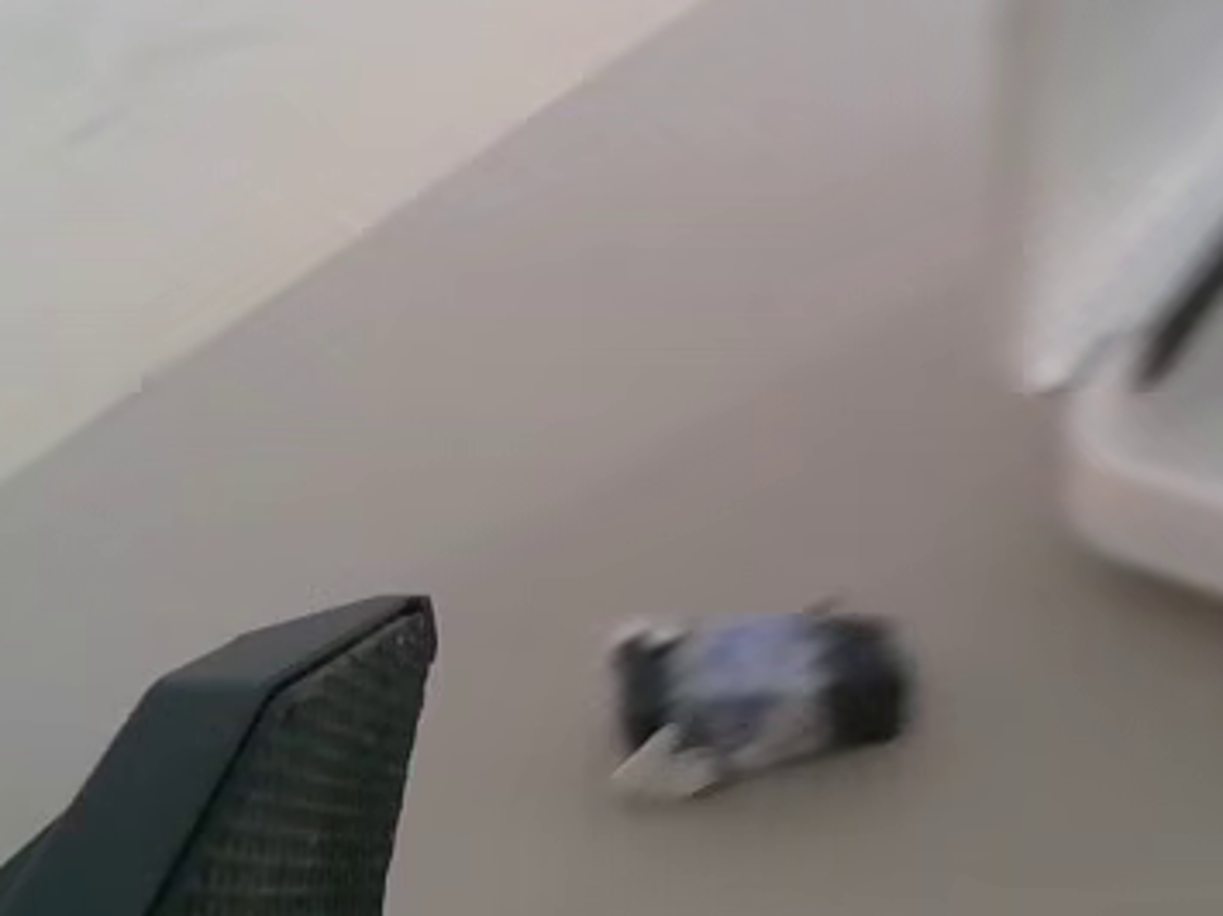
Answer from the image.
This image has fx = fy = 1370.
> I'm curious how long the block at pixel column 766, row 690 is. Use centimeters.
~4.1 cm
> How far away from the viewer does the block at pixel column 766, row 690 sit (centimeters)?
~18.3 cm
